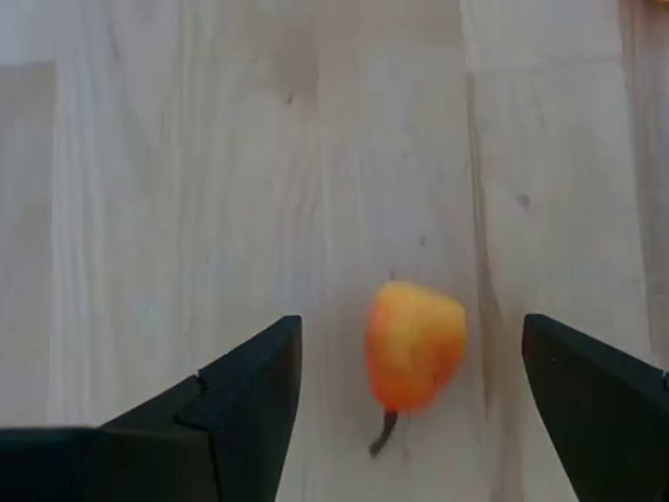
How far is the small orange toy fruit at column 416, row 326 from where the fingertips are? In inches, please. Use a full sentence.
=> The gap between the jaw tips and the small orange toy fruit at column 416, row 326 is about 0.2 in.
